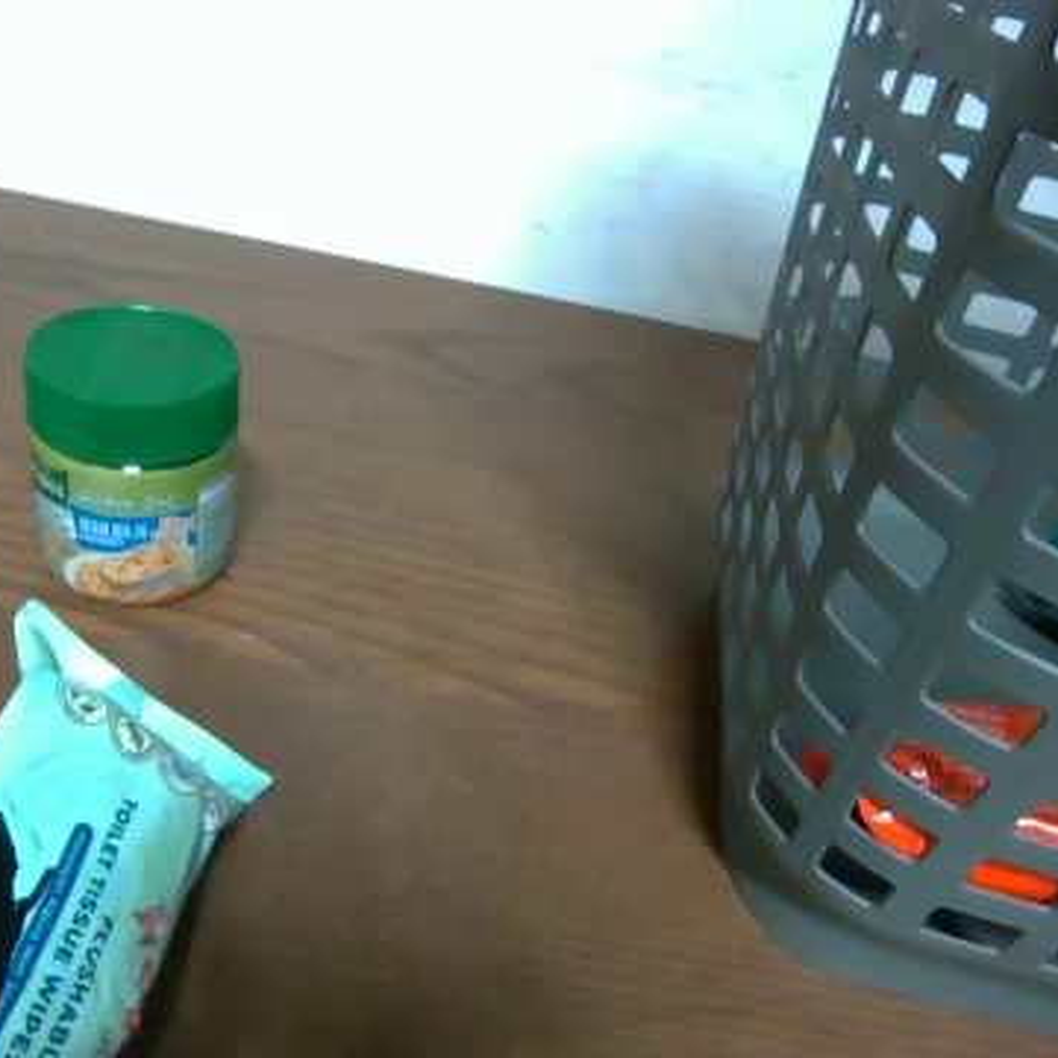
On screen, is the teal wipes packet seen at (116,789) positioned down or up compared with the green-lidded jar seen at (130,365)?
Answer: down
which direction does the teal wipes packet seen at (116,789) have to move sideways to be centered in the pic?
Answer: right
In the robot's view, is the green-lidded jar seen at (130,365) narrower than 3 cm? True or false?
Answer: false
